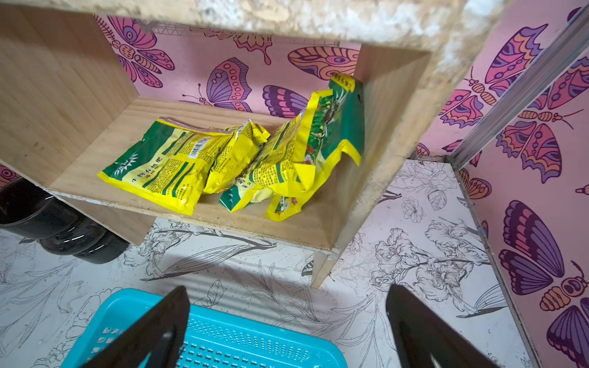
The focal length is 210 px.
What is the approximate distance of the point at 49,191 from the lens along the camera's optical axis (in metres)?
0.276

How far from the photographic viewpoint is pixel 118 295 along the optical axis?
0.300 m

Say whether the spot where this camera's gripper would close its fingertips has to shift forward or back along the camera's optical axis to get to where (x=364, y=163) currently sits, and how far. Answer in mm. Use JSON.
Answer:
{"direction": "forward", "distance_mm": 48}

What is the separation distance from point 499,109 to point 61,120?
819 millimetres

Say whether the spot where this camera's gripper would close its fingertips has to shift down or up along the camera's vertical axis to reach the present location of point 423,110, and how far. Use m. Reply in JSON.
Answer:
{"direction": "up", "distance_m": 0.078}

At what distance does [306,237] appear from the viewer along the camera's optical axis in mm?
238

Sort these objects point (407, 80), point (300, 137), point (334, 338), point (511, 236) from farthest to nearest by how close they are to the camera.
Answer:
point (511, 236), point (334, 338), point (300, 137), point (407, 80)

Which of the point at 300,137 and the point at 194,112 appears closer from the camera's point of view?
the point at 300,137

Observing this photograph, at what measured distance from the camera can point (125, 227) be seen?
0.401 meters

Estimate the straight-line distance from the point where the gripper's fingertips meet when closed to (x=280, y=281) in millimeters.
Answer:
345

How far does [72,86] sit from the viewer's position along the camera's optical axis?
27.8cm

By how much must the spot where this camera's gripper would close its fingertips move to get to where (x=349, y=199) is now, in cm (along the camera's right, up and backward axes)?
(4.9, 3.6, -7.6)

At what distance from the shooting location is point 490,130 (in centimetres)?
51.0

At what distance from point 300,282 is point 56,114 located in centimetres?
44.3

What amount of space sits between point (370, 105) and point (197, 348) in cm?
42.9

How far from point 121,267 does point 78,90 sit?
0.316 m

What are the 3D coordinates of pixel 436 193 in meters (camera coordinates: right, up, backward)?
(0.378, -0.031, -0.529)

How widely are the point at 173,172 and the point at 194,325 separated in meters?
0.238

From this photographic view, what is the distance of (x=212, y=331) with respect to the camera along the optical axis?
1.072 ft

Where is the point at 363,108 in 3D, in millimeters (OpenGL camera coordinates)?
(59, 53, -166)

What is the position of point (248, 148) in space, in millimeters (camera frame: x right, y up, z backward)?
(-44, 32, -224)

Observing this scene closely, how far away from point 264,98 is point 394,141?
49.0cm

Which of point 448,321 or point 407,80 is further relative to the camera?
point 448,321

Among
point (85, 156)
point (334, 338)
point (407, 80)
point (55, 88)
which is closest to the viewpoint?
point (407, 80)

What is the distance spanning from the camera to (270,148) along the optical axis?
0.237 metres

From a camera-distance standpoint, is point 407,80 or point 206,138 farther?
point 206,138

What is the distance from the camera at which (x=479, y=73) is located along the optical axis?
439 mm
